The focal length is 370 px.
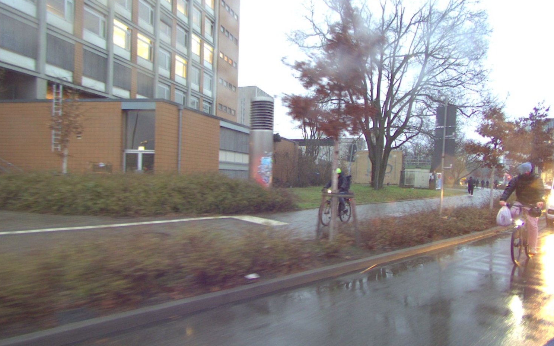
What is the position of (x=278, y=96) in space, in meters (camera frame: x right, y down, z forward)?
(0.02, -1.46, 7.41)

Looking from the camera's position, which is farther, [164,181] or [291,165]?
[291,165]

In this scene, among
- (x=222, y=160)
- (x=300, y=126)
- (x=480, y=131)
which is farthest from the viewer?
(x=222, y=160)

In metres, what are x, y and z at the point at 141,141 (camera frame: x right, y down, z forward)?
(-8.08, -1.78, 21.38)

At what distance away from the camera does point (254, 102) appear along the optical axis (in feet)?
47.7

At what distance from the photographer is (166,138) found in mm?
19425

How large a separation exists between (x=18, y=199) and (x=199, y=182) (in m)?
6.05

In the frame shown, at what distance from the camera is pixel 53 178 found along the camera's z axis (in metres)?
11.7

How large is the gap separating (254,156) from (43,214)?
749cm

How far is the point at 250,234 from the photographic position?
6926 mm

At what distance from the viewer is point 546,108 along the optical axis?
25015mm

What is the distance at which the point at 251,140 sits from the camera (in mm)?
14498

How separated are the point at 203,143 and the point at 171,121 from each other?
348 centimetres

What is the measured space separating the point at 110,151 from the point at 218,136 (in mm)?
7440

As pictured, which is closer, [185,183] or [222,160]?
[185,183]

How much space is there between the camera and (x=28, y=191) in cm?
1164

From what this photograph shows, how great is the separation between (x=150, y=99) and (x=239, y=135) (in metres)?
9.84

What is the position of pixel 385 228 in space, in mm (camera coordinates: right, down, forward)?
(2655, 1331, 9450)

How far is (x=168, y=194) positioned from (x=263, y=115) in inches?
195

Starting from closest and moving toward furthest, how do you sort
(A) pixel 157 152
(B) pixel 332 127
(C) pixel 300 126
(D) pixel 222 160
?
(B) pixel 332 127
(C) pixel 300 126
(A) pixel 157 152
(D) pixel 222 160

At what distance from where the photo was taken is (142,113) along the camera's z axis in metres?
21.0

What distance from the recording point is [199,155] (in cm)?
2253

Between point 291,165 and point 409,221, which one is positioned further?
point 291,165
